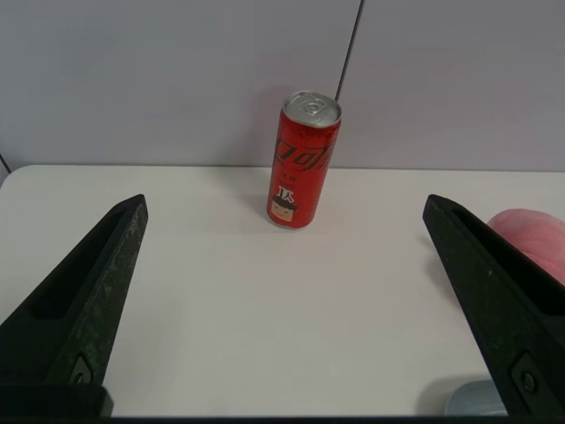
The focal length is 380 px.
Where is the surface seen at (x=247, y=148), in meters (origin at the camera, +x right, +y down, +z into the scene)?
(-0.046, -0.081, 0.483)

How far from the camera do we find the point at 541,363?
0.077 m

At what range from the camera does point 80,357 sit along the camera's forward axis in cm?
7.1

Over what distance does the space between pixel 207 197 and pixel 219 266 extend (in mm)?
100

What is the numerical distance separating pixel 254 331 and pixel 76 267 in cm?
29.3

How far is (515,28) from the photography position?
40.1 cm

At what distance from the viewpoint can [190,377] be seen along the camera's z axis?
1.066 ft

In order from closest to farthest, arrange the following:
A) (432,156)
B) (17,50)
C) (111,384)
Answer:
(111,384), (17,50), (432,156)

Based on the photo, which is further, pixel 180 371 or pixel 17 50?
pixel 17 50

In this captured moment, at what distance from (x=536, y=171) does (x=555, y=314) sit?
576 mm

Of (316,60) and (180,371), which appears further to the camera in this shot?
(316,60)

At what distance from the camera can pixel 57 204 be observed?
0.429 m

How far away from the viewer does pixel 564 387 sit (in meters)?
0.071

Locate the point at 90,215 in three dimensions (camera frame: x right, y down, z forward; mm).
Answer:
(-224, 4, 424)

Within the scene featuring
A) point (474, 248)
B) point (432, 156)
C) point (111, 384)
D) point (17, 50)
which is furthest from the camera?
point (432, 156)

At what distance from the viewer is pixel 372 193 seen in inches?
19.62

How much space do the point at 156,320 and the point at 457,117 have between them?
41.9 centimetres

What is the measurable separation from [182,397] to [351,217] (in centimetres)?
27.2

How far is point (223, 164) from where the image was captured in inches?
19.60

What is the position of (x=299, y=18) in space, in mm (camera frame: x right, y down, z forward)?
(16, -186, 368)

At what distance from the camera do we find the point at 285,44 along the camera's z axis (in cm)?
38.5

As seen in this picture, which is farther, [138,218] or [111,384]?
[111,384]

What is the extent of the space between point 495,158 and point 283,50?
338 mm
